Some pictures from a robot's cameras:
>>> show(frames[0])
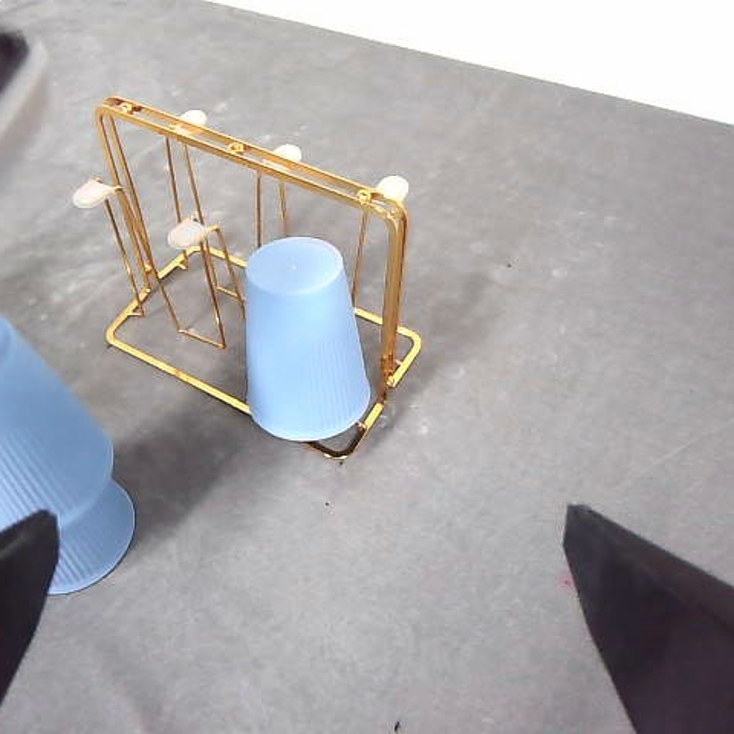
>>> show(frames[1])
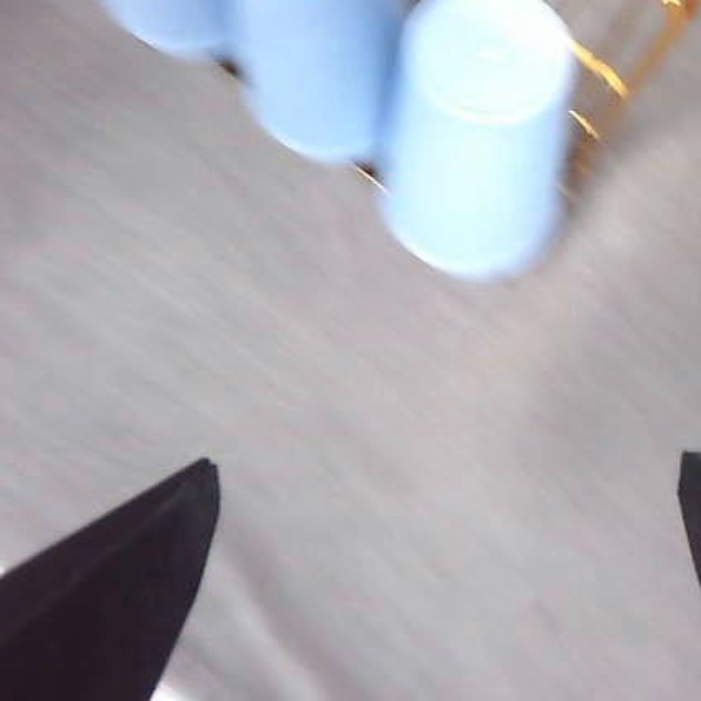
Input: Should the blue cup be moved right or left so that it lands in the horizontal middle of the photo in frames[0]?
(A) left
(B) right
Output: B
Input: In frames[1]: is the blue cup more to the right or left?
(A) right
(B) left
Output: A
